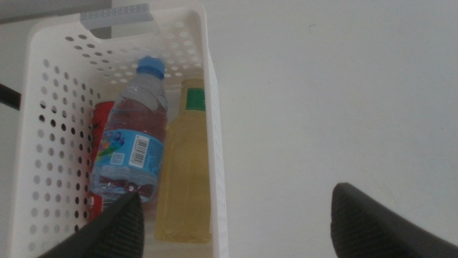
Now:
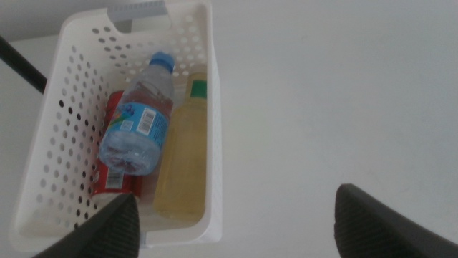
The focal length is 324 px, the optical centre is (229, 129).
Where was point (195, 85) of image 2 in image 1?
[191, 95]
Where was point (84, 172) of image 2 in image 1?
[76, 198]
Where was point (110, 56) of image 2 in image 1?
[90, 62]
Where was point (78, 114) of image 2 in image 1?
[61, 137]
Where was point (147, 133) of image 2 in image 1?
[141, 165]
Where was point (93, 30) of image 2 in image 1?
[66, 38]
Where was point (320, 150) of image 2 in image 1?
[330, 160]
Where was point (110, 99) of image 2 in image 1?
[96, 109]
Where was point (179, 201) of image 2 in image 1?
[181, 228]
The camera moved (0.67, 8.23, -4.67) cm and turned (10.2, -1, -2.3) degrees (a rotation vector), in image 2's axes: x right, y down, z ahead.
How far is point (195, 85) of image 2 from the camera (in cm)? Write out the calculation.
In image 1: (191, 95)
Lens distortion: small
Without the rotation = (191, 95) rotated by (-10.2, 1, 2.3) degrees = (197, 151)
Parallax in y = 151 - 85 = 66 px
Pixels from centre = 151 - 129 = 22 px
Depth = (focal length * move down - pixels from centre * move ahead) / parallax = (324 * 8.23 - 22 * (-4.67)) / 66 = (2666.52 - (-102.74)) / 66 = 2769.26 / 66 = 42.0 cm
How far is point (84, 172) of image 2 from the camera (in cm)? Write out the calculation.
In image 1: (76, 198)
Lens distortion: small
Without the rotation = (76, 198) rotated by (-10.2, 1, 2.3) degrees = (71, 254)
Parallax in y = 254 - 172 = 82 px
Pixels from centre = 254 - 129 = 125 px
Depth = (focal length * move down - pixels from centre * move ahead) / parallax = (324 * 8.23 - 125 * (-4.67)) / 82 = (2666.52 - (-583.75)) / 82 = 3250.27 / 82 = 39.6 cm
